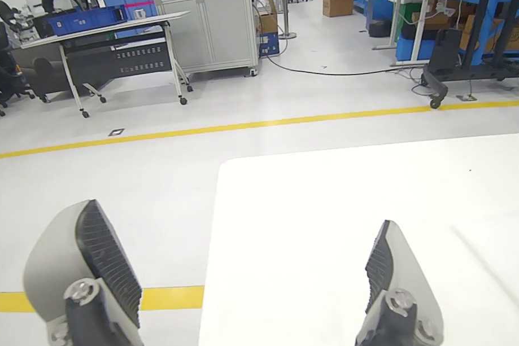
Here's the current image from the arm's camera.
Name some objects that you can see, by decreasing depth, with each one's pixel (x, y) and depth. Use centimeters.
- blue plastic bin: [269, 45]; 364.9 cm
- blue plastic bin: [404, 50]; 286.4 cm
- white folding table: [86, 59]; 259.9 cm
- cardboard box: [439, 20]; 256.2 cm
- blue plastic bin: [63, 25]; 225.6 cm

